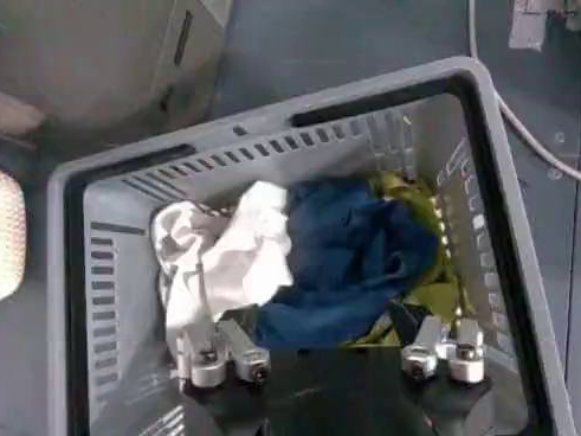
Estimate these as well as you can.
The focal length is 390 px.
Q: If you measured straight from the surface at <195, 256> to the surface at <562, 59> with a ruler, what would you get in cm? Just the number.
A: 59.4
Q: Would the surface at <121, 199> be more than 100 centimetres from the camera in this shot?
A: Nope.
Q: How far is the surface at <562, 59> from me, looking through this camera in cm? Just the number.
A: 55.7
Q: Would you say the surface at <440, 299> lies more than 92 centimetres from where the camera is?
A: Nope.
